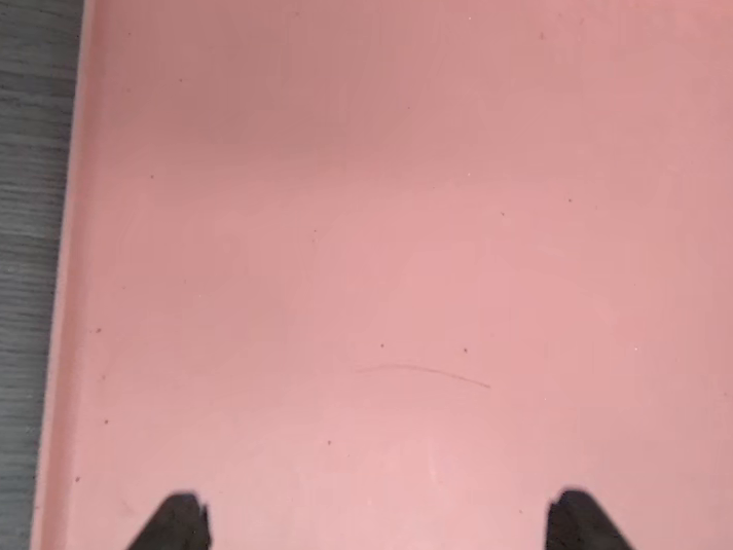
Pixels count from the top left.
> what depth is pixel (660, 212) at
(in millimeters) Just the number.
273
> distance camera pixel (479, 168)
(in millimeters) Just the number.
249
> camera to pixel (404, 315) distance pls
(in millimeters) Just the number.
247
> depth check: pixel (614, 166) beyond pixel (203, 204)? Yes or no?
yes
